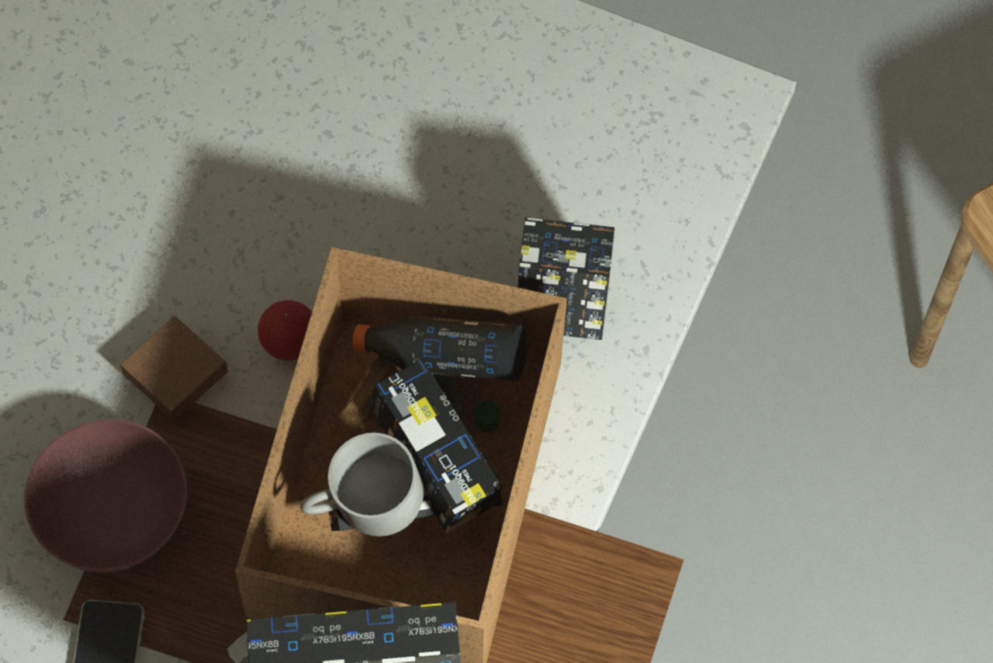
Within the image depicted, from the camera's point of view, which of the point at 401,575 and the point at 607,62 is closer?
the point at 401,575

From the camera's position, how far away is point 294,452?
2760 millimetres

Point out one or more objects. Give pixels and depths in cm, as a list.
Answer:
- cap (486, 416): 282.3 cm
- mug (371, 485): 268.4 cm

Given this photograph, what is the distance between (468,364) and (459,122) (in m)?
0.40

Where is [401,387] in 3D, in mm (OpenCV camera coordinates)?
(-100, 58, 2675)

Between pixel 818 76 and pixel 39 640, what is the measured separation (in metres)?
1.70

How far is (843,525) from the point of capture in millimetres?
3612

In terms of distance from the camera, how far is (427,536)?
278.8cm

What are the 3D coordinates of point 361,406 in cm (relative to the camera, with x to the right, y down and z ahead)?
(-14.5, 8.1, 275.4)

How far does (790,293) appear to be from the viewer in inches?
148.24

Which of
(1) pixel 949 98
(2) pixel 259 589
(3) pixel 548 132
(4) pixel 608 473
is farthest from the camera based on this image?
(1) pixel 949 98

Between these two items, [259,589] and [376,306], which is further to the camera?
[376,306]

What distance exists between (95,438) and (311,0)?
0.63 m

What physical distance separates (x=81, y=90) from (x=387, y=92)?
1.189 feet

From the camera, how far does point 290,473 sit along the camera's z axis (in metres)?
2.77

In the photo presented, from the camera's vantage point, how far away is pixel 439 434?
2665 millimetres

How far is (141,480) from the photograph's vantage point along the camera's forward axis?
110.51 inches

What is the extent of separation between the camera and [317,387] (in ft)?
9.26
